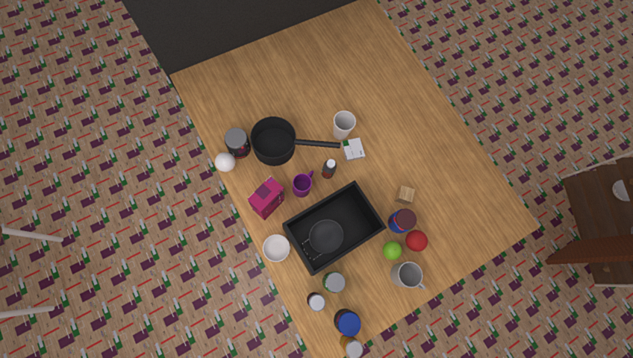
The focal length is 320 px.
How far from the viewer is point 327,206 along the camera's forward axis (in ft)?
4.068

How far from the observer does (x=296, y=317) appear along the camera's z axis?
1121 mm

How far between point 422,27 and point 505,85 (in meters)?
0.793

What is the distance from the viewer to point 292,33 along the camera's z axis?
1458 millimetres

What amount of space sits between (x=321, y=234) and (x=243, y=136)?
17.84 inches

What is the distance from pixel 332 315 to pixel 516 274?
1.559m

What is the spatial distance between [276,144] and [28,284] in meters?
1.734

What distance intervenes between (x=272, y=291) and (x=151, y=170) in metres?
1.094

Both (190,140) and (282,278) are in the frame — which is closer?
(282,278)

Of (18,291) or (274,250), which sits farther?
(18,291)

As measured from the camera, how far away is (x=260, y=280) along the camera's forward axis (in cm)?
194.7

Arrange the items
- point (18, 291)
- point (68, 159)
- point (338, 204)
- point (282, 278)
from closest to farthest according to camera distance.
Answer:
point (282, 278) → point (338, 204) → point (18, 291) → point (68, 159)

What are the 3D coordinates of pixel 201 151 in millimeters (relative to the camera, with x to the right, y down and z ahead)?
(-759, -185, 2149)

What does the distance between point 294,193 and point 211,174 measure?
1065mm

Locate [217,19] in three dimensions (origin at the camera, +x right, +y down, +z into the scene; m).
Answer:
(-0.372, -0.603, 1.221)

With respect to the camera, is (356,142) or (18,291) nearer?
(356,142)

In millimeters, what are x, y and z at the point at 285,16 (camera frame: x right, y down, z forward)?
(-133, -698, 1394)

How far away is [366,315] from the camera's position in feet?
3.745

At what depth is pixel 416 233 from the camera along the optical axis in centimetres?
117.2

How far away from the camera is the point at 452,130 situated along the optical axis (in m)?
1.383

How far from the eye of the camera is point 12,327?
177.1cm

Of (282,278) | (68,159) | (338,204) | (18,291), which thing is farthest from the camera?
(68,159)

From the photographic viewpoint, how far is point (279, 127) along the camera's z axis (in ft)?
4.288
